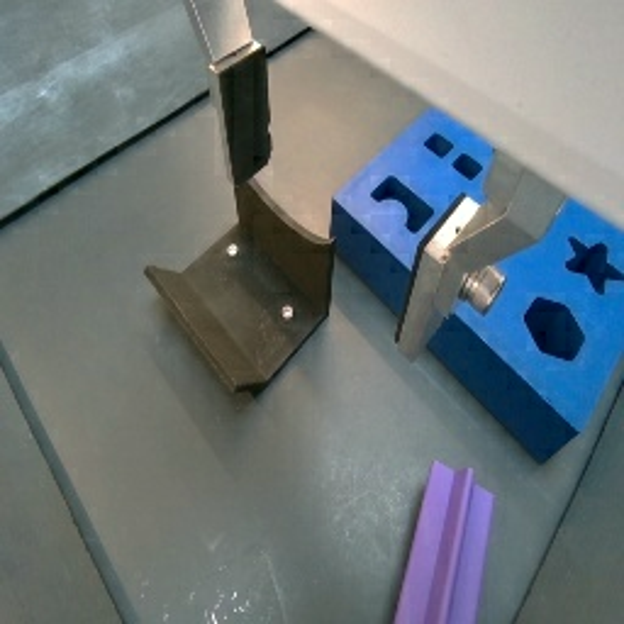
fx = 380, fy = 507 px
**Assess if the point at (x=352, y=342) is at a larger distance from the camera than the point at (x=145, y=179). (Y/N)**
N

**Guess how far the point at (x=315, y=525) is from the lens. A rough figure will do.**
about 27 centimetres

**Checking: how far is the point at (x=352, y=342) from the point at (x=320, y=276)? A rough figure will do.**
about 5 centimetres

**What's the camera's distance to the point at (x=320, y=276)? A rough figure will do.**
about 31 centimetres

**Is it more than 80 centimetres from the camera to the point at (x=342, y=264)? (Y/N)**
N

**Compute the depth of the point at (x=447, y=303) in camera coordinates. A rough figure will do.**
about 11 centimetres

